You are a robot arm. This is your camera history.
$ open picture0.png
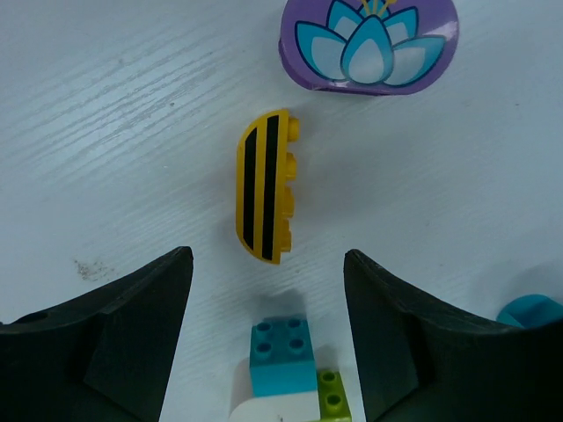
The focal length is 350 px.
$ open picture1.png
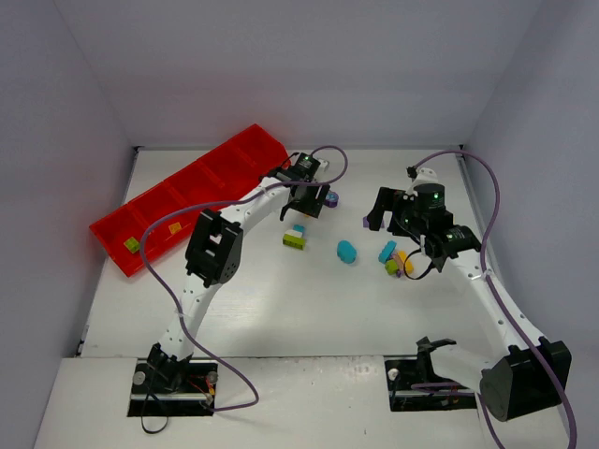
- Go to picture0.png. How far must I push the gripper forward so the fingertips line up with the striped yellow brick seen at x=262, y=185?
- About 1.3 centimeters along the axis.
